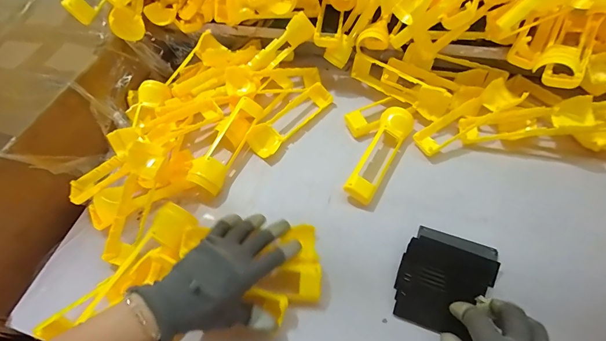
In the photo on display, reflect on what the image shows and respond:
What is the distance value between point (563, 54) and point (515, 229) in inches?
9.74

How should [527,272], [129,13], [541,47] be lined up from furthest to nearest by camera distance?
[129,13]
[541,47]
[527,272]

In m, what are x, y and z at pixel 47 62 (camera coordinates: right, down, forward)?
(-0.423, -0.179, 0.540)

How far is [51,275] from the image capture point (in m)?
0.447

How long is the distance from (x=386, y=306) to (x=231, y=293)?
0.179 m

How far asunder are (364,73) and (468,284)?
0.354 metres

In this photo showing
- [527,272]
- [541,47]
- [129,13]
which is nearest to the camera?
[527,272]

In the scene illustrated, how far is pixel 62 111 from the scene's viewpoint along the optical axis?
486 millimetres

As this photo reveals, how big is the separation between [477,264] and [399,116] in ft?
0.770

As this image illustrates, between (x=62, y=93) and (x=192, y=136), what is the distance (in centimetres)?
19.0

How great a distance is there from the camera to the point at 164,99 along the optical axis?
550 millimetres

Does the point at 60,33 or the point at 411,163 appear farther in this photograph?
the point at 60,33

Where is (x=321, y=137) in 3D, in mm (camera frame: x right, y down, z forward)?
(30, -54, 535)

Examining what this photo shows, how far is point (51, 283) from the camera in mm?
443

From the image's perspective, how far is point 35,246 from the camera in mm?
455

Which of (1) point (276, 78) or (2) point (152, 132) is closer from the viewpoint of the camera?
(2) point (152, 132)

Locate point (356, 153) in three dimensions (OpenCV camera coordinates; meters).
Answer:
(0.083, -0.027, 0.510)

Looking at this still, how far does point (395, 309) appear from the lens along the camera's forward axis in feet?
1.222

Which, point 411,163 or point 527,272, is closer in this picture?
point 527,272

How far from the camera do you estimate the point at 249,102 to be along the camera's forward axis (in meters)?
0.522

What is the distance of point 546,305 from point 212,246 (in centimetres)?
37.5

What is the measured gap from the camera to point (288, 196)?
1.572ft

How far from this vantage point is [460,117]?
50.0 cm
